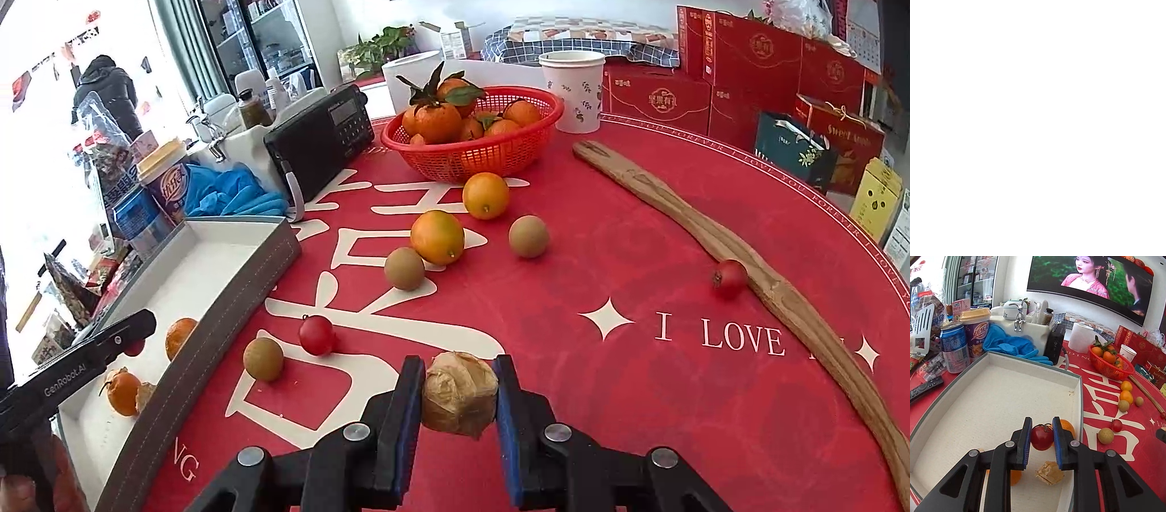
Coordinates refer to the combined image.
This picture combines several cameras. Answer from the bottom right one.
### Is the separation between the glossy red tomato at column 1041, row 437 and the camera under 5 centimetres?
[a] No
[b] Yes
[a]

